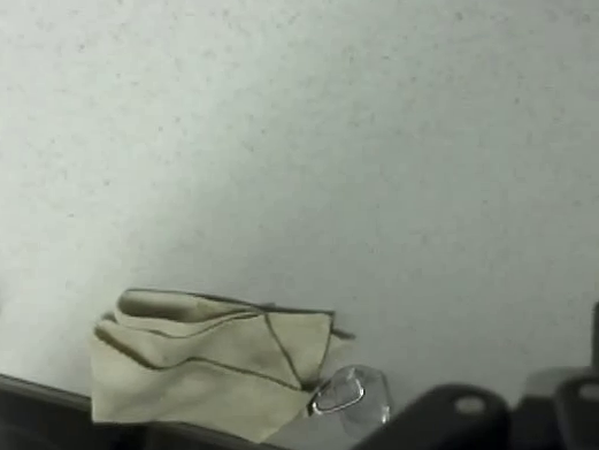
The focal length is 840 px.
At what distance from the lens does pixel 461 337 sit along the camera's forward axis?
0.566m

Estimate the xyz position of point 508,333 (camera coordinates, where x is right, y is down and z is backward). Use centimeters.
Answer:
(14.0, 7.3, -55.4)

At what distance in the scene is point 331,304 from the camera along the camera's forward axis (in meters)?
0.555

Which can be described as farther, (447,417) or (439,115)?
(439,115)

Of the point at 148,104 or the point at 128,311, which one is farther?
the point at 128,311

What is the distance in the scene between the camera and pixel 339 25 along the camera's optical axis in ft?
1.196

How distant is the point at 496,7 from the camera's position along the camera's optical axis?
342 mm

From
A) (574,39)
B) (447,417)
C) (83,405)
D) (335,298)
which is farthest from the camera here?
(83,405)

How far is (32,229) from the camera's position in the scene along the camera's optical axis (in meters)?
0.523

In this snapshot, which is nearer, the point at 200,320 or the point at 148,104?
the point at 148,104

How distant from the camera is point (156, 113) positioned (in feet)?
1.400

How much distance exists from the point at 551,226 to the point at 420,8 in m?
0.163

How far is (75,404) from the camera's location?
0.717m

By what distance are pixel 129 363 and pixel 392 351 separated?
6.92 inches

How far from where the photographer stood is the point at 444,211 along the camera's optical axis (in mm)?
457

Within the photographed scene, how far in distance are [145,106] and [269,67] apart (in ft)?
0.226

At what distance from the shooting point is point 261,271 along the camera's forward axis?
0.531 metres

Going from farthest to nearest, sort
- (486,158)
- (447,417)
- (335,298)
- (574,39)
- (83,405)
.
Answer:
1. (83,405)
2. (335,298)
3. (486,158)
4. (574,39)
5. (447,417)

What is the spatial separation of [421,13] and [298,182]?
13.3 cm

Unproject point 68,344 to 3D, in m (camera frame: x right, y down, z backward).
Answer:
(-0.159, 0.085, -0.641)

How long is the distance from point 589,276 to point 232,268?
0.217 meters

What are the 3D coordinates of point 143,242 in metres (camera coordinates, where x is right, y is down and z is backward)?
(-0.088, 0.010, -0.521)

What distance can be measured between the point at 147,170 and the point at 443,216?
0.157 metres
